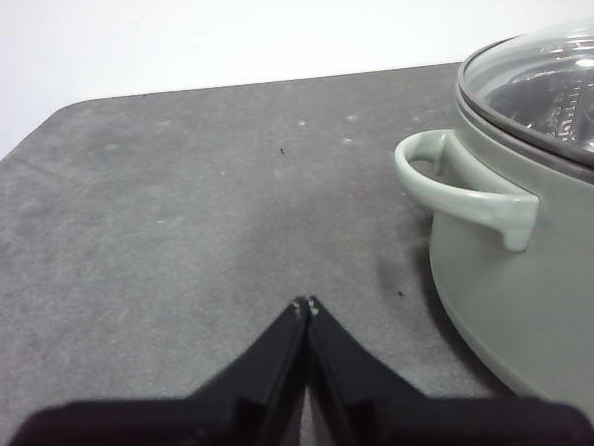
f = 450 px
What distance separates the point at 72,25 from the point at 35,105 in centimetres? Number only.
15.5
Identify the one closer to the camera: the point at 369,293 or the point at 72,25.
point at 369,293
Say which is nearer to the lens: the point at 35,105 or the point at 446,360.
point at 446,360
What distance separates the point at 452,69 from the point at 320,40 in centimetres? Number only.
21.8
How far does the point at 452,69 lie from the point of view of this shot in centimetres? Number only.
71.9
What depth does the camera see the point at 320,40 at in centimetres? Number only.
73.8
